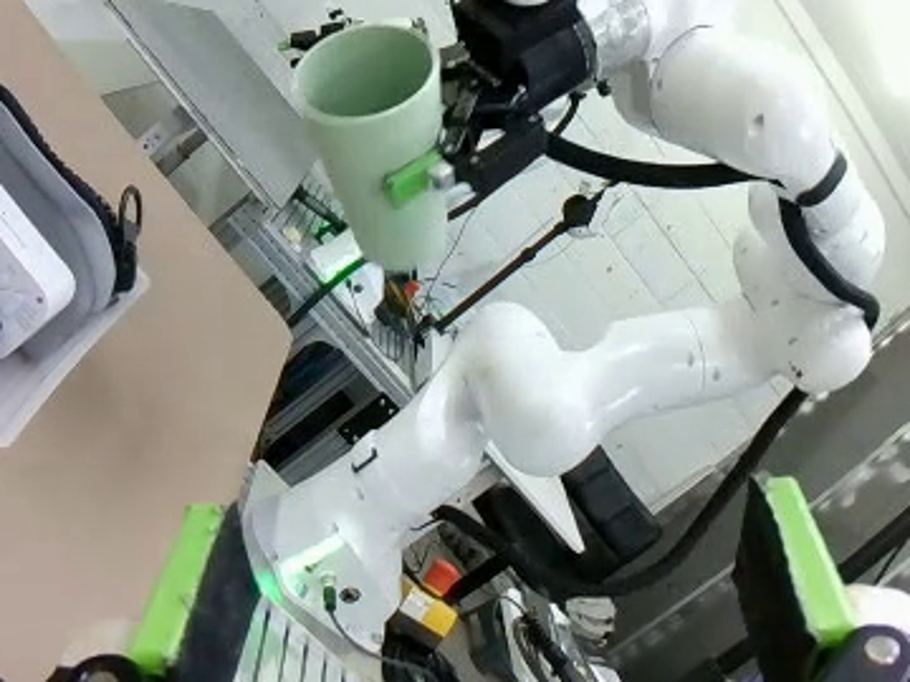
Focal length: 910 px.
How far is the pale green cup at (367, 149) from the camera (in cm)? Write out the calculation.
True size ≈ 6.4 cm
Edge pixels: (319, 153), (432, 145)
Apparent size = sqrt((432 - 319)^2 + (153 - 145)^2) = 113 px
Depth = focal length * true size / apparent size = 910 * 6.4 / 113 = 51.5 cm
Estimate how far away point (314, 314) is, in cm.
208.2
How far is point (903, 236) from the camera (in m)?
3.667
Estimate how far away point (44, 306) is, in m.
0.511
